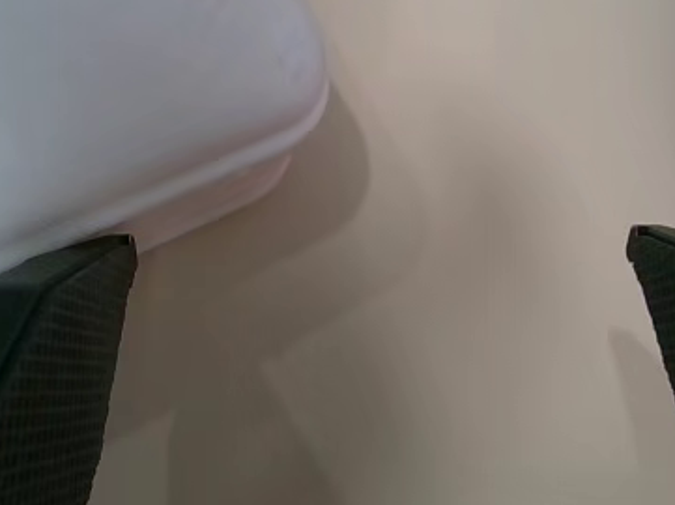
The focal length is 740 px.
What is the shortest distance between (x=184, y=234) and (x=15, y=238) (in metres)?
0.04

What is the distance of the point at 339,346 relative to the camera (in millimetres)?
119

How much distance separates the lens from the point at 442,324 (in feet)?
0.41

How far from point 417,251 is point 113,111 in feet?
0.20

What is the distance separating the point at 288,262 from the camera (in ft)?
0.40

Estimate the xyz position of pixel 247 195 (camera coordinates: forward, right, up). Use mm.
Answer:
(118, -14, 9)

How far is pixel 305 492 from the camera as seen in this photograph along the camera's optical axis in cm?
10.9

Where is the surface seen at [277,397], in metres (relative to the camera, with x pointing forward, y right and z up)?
(0.113, -0.009, -0.022)

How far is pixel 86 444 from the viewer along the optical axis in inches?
3.13

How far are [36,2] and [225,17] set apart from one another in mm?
23

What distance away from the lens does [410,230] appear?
13.0 centimetres

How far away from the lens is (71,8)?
8.9cm

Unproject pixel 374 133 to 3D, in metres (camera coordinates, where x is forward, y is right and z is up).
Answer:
(0.134, 0.007, 0.022)

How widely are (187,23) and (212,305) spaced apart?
1.69 inches

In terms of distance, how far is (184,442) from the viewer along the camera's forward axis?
10.5cm

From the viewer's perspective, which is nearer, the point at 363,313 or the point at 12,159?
the point at 12,159

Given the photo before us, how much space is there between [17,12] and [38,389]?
0.05 m

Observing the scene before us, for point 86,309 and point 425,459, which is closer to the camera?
point 86,309

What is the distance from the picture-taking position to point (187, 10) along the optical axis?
94mm

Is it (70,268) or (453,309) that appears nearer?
(70,268)
